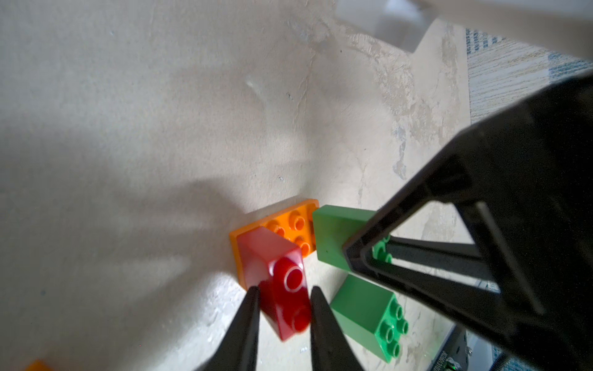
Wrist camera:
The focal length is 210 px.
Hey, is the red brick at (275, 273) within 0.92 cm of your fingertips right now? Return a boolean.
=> False
